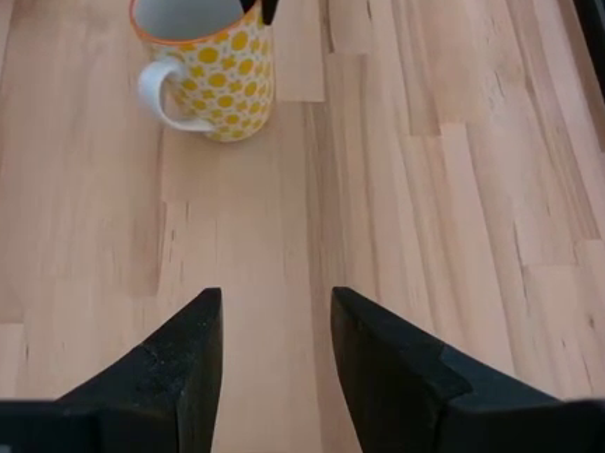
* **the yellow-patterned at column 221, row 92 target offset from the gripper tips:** left by 23 mm / up by 34 mm / forward by 218 mm
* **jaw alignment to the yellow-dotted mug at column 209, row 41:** left by 29 mm / up by 65 mm
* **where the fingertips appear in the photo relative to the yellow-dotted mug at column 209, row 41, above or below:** below
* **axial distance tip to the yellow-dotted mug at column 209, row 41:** 186 mm
